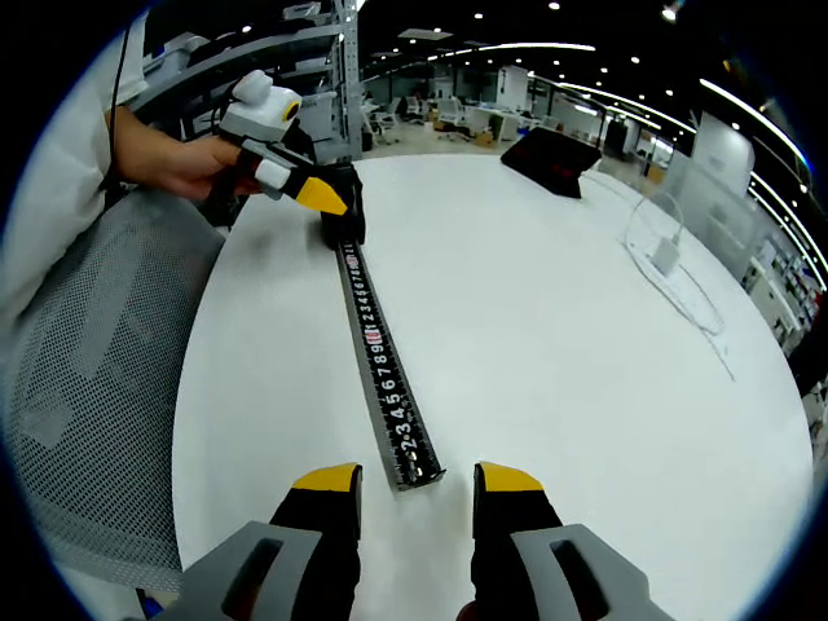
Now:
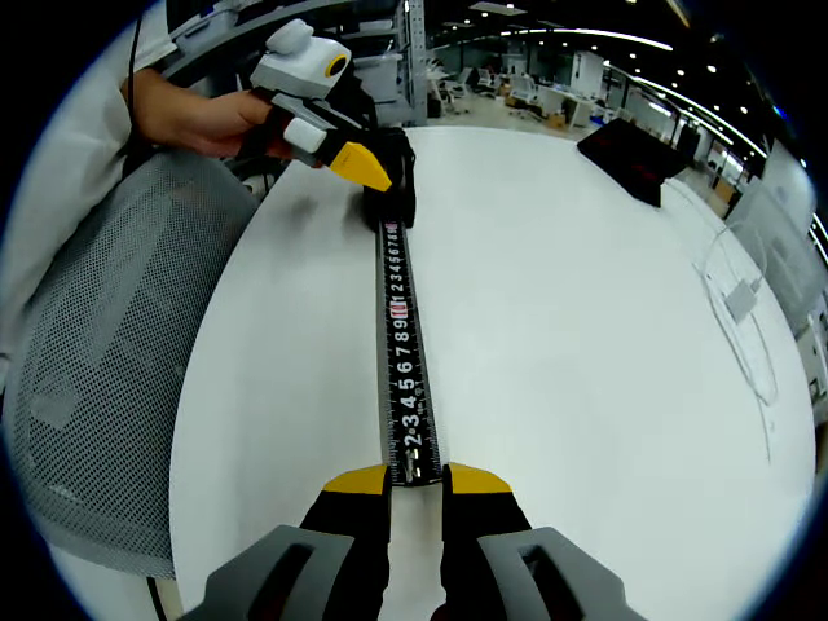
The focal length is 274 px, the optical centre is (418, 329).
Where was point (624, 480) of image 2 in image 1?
[589, 408]
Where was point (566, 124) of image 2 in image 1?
[494, 140]
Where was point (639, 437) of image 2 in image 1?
[592, 373]
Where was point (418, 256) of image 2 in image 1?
[376, 265]
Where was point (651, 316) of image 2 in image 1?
[581, 283]
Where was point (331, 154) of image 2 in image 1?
[296, 188]
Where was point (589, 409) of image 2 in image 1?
[540, 357]
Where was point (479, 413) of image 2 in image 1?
[448, 371]
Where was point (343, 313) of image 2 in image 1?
[321, 315]
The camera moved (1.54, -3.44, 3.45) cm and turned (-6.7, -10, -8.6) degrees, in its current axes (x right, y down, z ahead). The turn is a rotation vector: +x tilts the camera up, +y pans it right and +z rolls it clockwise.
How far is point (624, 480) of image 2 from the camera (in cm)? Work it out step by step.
Same point in image 1: (589, 408)
Lens distortion: too large to triangulate
Estimated depth ≈ 11.4 cm
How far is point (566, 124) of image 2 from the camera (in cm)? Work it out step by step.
Same point in image 1: (494, 140)
Lens distortion: too large to triangulate
Estimated depth ≈ 267.3 cm
